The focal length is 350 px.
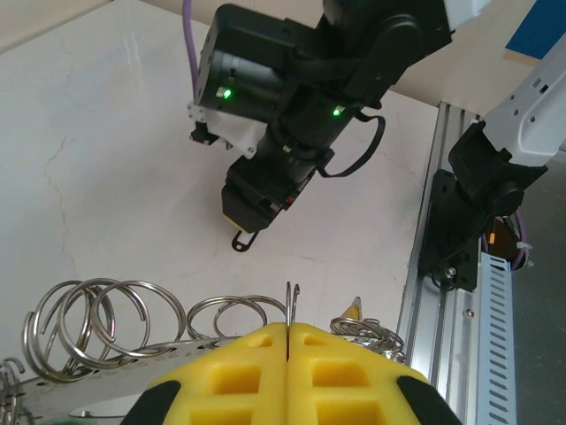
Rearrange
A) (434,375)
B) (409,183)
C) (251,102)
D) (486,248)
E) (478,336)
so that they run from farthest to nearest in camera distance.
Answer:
(409,183), (486,248), (478,336), (434,375), (251,102)

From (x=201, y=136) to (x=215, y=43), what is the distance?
13.4 centimetres

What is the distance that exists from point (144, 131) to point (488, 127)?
44.2cm

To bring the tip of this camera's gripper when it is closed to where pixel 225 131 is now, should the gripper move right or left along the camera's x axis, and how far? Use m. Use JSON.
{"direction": "left", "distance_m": 0.049}

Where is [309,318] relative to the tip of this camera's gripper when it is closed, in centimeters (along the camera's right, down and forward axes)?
(2.6, 7.8, 27.5)

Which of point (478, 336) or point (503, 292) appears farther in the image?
point (503, 292)

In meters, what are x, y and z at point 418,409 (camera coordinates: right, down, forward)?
(0.021, 0.031, 0.055)

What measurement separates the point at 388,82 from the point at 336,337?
19.3cm

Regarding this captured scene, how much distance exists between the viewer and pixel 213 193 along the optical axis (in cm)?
45.3

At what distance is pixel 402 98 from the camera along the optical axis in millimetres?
664

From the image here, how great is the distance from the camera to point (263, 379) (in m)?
0.065

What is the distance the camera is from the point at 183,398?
59 mm

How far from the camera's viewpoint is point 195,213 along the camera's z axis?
1.407ft

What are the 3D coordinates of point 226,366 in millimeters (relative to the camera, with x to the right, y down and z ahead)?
(-12, 32, 71)

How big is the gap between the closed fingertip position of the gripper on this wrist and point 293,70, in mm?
181

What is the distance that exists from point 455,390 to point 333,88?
1.037 ft

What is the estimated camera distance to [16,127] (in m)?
0.470

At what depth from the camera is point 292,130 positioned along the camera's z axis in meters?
0.270

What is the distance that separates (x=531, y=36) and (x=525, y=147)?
0.348 meters

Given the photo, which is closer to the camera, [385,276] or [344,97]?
[344,97]

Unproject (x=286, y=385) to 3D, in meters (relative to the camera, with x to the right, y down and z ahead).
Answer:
(0.001, 0.031, 0.062)

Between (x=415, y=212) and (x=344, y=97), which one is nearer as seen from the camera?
(x=344, y=97)

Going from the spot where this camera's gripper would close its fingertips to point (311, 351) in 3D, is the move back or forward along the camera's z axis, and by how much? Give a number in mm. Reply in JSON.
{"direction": "back", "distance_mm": 19}

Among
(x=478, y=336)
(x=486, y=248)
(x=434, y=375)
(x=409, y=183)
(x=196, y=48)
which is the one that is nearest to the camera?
(x=434, y=375)

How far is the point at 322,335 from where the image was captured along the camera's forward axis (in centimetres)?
8.2

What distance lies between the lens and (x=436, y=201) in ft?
1.601

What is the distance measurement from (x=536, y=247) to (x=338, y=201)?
0.285 metres
